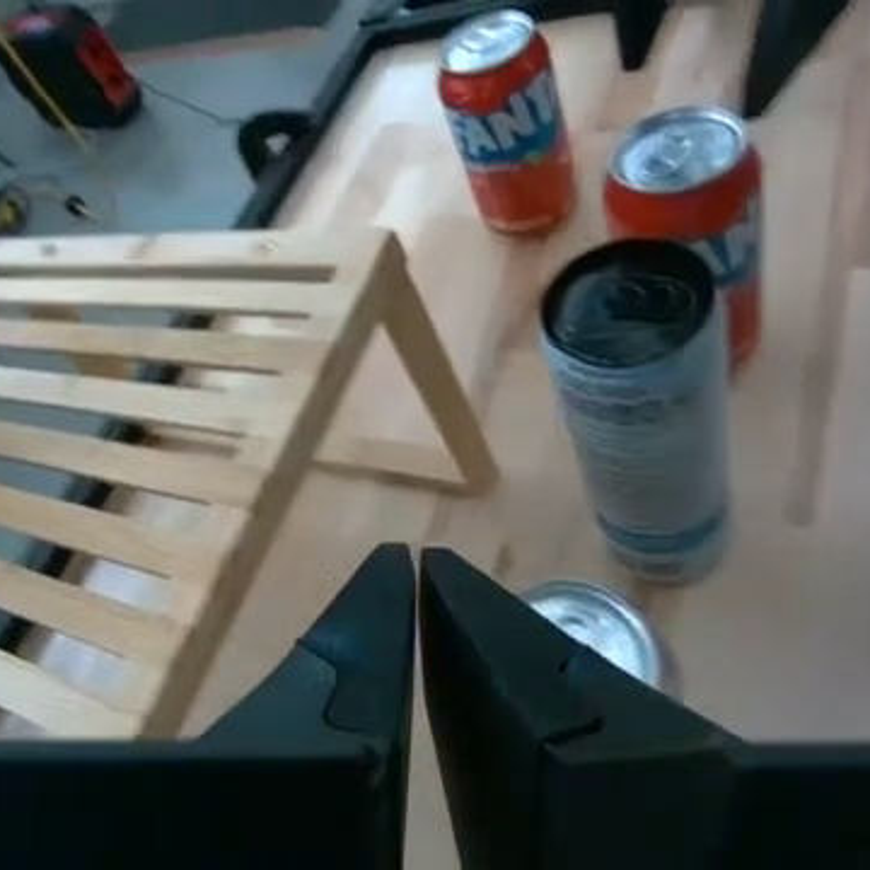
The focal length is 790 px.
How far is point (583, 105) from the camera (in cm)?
56.2
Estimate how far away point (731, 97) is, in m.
0.507
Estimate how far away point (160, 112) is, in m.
2.837
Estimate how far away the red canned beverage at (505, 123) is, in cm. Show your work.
Physical size ≈ 6.3 cm
Edges: (452, 136), (560, 111)
Size in pixels = √((560 − 452)² + (136 − 111)²) = 111 px
Distance from the camera = focal length × physical size ÷ size in pixels = 790 × 6.3 ÷ 111 = 44.8 cm
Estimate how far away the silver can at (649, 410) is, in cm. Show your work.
Physical size ≈ 5.4 cm
Edges: (562, 412), (727, 409)
Size in pixels = √((727 − 562)² + (412 − 409)²) = 165 px
Distance from the camera = focal length × physical size ÷ size in pixels = 790 × 5.4 ÷ 165 = 25.9 cm
